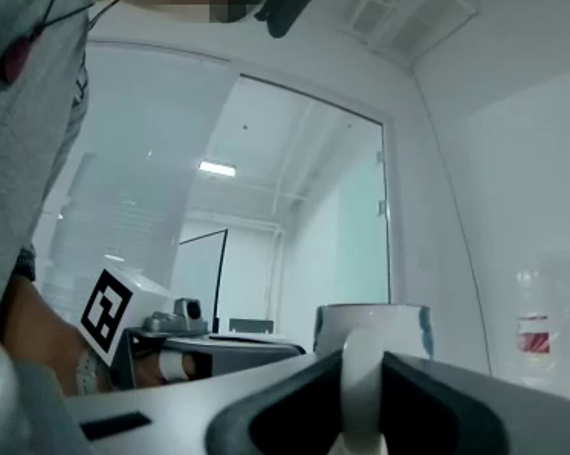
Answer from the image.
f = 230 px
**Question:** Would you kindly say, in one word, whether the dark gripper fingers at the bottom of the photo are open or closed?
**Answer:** Closed

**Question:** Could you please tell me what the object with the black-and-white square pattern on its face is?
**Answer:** It is a white cube-like object with a printed fiducial marker on it.

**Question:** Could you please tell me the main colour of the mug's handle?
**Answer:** White

**Question:** Which is closer to the camera if you compare pixel [214, 245] and the bottle at [532, 338]?
**Answer:** The bottle at [532, 338].

**Question:** Pixel [442, 266] is how far from the camera (cm)?
**Answer:** Roughly 96.4 cm.

